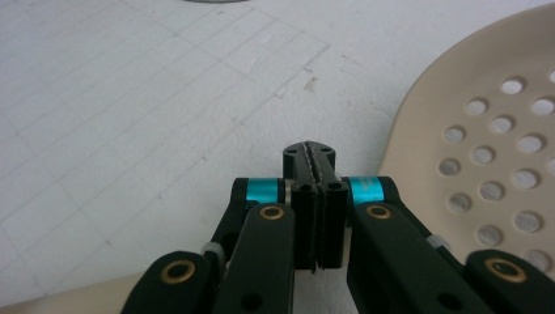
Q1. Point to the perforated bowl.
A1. x=491, y=143

